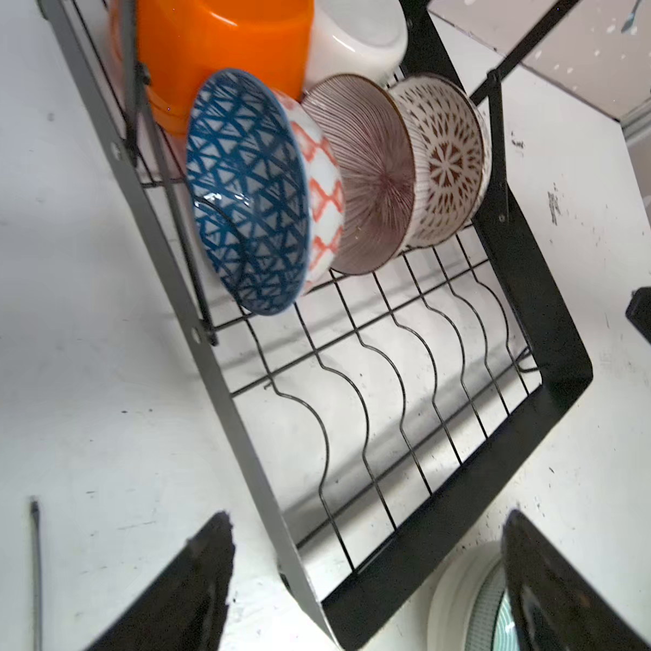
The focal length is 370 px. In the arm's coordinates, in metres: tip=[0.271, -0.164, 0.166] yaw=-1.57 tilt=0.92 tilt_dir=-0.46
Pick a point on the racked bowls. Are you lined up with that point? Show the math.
Racked bowls: pixel (370, 173)
Spot straight below the gripper: (233, 485)
Offset right in the image ≈ 0.063 m
Offset up in the image ≈ 0.196 m
Image right, in the arm's axes = (cos(yaw), sin(yaw)) = (cos(-1.57), sin(-1.57)) = (0.001, -1.000)
Image up, in the arm's axes = (-sin(yaw), cos(yaw)) = (1.000, 0.001)
Move = offset right × image right + offset up × image up = 0.063 × (0.001, -1.000) + 0.196 × (1.000, 0.001) = (0.196, -0.063) m
Goal = tip + move = (0.271, -0.164) + (0.196, -0.063) = (0.467, -0.227) m
Length of the move = √(0.196² + (-0.063)²) = 0.206 m
Lined up (within 0.02 m)? 0.206 ≥ 0.02, so no
